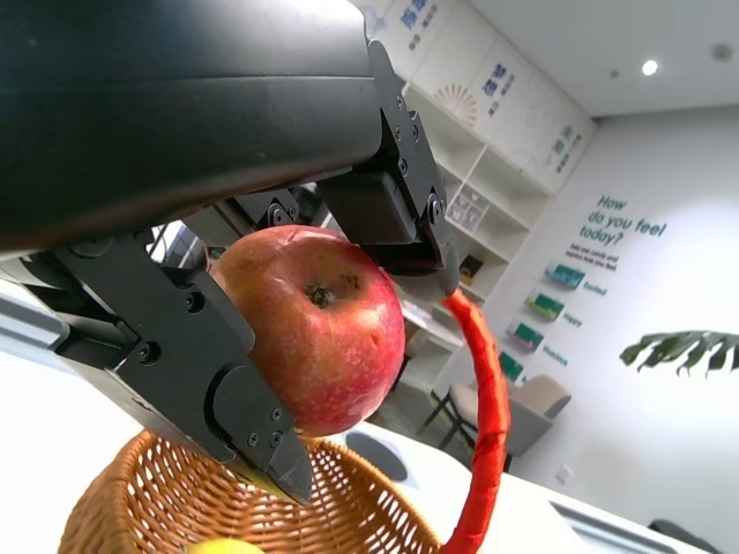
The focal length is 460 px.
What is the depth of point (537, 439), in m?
2.72
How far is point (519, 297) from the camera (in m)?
3.74
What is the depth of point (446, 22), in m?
3.46
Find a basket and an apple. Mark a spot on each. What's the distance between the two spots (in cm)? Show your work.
Basket: at (165, 496), depth ≈ 22.2 cm
Apple: at (319, 306), depth ≈ 13.2 cm
Difference across the image ≈ 13.2 cm
Depth difference = 22.2 − 13.2 = 9.0 cm
Straight-line distance = √(difference across the image² + depth difference²) = √(13.2² + 9.0²) = 16.0 cm
